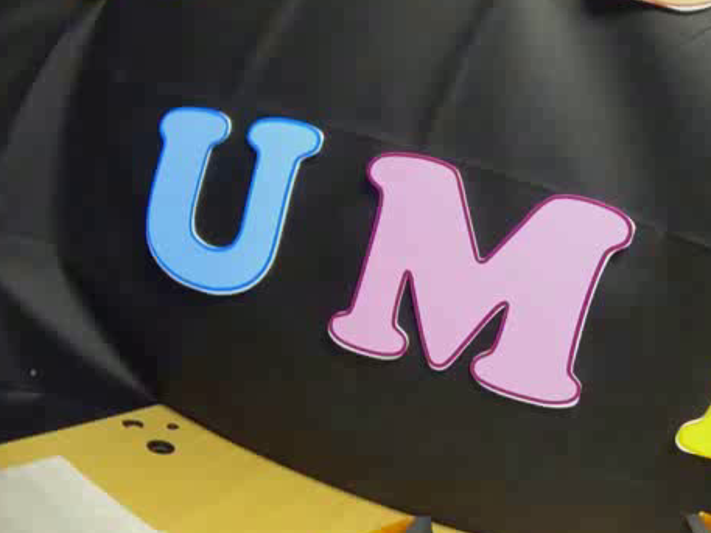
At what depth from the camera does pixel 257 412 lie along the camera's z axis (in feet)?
2.951

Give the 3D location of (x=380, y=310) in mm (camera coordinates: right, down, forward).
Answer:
(36, 72, 737)

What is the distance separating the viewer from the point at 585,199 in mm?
572

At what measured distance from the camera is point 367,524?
0.742 meters

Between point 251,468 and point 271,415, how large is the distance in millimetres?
133

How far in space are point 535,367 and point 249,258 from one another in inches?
19.81

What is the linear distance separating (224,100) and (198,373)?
57.4 cm

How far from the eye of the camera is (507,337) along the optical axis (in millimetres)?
642

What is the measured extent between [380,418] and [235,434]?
35.1cm

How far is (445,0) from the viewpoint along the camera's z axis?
66.5 centimetres

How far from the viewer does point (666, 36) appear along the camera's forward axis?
49.0cm

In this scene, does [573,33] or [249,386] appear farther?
[249,386]

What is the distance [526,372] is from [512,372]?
2.0 centimetres

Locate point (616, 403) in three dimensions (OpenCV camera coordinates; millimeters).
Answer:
(341, 212, 579)

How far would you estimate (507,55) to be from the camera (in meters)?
0.615

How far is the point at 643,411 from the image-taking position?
0.561m

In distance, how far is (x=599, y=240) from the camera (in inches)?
22.30

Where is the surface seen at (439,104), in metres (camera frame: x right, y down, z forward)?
(0.104, -0.262, 0.680)

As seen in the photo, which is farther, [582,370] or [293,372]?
[293,372]

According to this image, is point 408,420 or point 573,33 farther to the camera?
point 408,420

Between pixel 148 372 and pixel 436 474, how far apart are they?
67.8 centimetres
